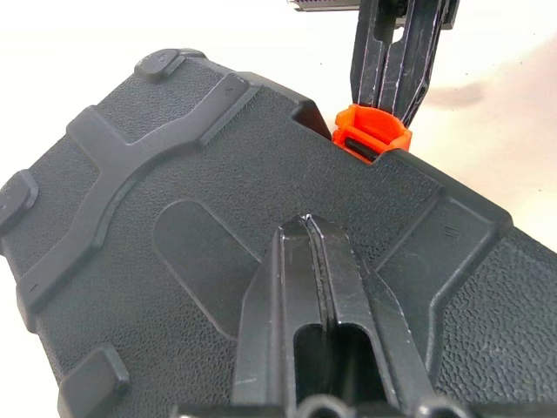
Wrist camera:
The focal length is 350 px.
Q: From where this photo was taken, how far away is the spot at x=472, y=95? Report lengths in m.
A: It's roughly 0.170 m from the lens.
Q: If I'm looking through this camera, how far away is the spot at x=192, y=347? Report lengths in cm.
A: It's roughly 9.9 cm from the lens.
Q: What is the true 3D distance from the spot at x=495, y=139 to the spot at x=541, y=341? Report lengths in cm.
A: Looks like 10.4 cm.
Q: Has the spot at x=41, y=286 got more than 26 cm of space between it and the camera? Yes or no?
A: no
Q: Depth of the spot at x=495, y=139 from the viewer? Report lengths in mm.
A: The camera is 156 mm from the spot at x=495, y=139.
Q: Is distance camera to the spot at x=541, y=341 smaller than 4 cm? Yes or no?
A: no
